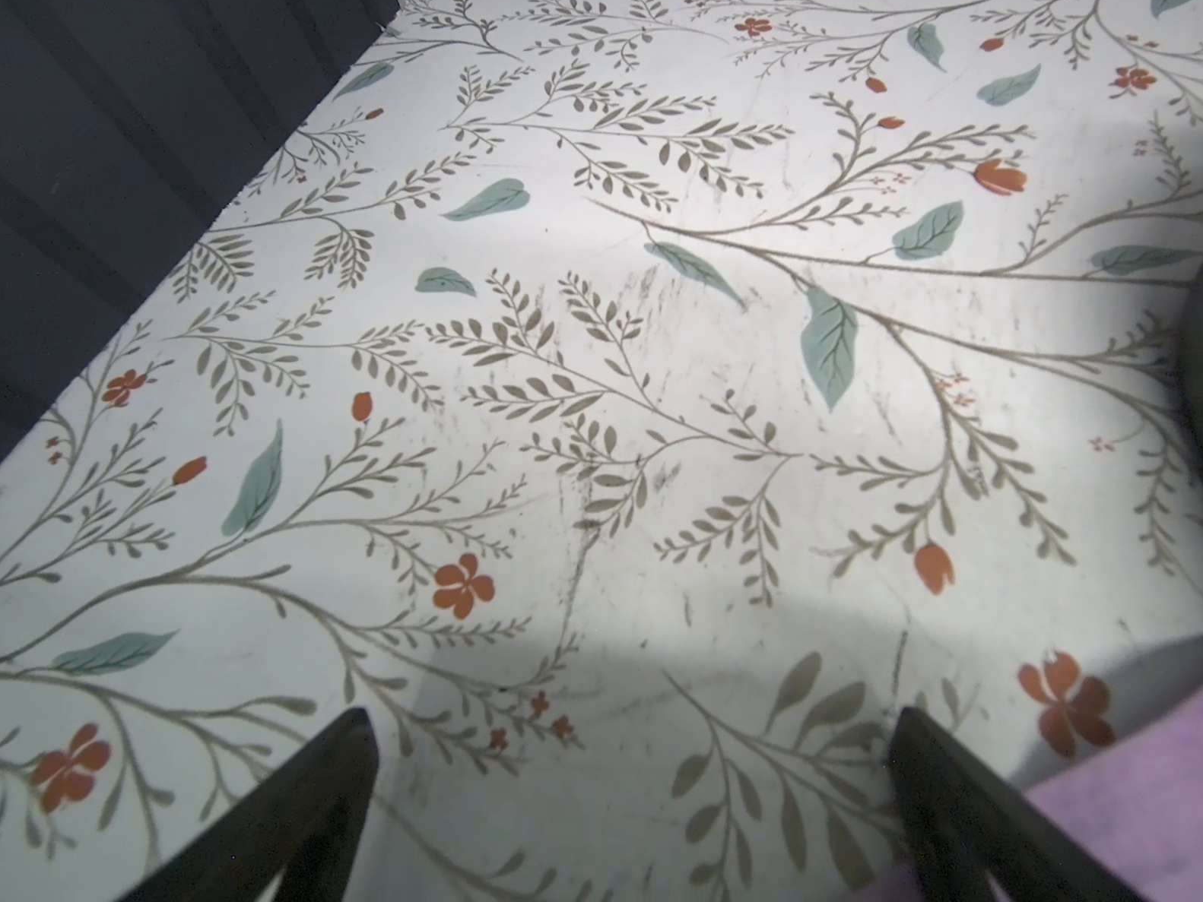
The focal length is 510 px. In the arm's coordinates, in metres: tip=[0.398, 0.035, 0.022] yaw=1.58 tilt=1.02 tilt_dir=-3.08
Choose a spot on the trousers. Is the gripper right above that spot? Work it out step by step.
Trousers: at (1166, 779)
Going straight down, the gripper lands at: (636, 738)
Offset right in the image: about 0.095 m
Offset up in the image: about -0.007 m
Image right, in the arm's axes = (cos(yaw), sin(yaw)) = (cos(1.58), sin(1.58)) = (-0.009, 1.000)
Image up, in the arm's axes = (-sin(yaw), cos(yaw)) = (-1.000, -0.009)
Move = offset right * image right + offset up * image up = 0.095 * (-0.009, 1.000) + (-0.007) * (-1.000, -0.009) = (0.006, 0.095) m
Goal = tip + move = (0.398, 0.035) + (0.006, 0.095) = (0.404, 0.130) m
Distance to move = sqrt(0.006^2 + 0.095^2) = 0.095 m
Lined up (within 0.02 m)? 0.095 >= 0.02, so no
